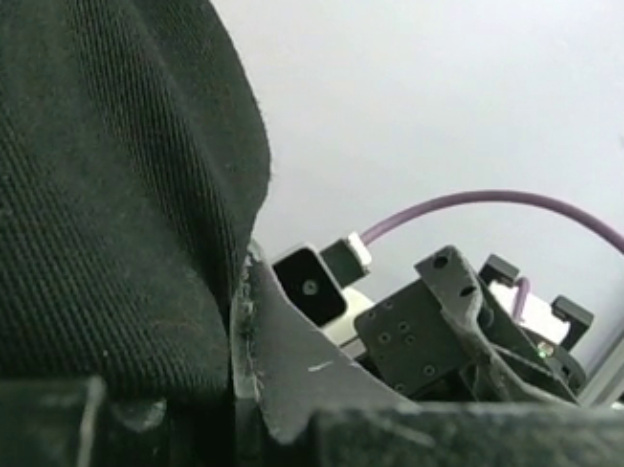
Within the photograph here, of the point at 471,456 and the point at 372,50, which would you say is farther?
the point at 372,50

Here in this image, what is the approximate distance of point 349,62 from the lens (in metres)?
0.744

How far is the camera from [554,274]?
83.5 centimetres

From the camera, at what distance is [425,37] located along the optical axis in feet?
2.420

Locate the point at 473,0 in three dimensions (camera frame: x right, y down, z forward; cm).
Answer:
(15.4, -22.4, 72.5)

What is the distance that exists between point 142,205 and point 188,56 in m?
0.030

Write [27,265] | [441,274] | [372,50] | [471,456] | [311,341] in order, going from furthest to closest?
[372,50]
[441,274]
[311,341]
[27,265]
[471,456]

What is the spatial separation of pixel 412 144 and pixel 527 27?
0.512 feet

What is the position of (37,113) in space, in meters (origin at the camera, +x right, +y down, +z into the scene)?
(-0.031, -0.013, 0.080)

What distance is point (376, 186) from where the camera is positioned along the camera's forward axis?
0.791 meters

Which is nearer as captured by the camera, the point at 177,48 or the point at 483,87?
the point at 177,48

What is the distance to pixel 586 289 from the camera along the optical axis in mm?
842

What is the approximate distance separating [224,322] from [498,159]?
72.4 cm

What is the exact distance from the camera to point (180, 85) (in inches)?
4.15

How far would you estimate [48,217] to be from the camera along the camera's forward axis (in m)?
0.076

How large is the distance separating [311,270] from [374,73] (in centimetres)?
40.2

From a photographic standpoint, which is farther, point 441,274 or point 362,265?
point 362,265

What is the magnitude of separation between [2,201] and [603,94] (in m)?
0.770

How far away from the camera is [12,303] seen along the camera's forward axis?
0.071 m

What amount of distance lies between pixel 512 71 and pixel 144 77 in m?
0.705

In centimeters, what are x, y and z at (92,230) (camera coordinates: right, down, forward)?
(-2.4, 0.0, 7.9)

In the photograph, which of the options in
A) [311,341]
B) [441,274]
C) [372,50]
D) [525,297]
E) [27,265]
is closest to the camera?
[27,265]

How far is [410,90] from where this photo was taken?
2.483 ft
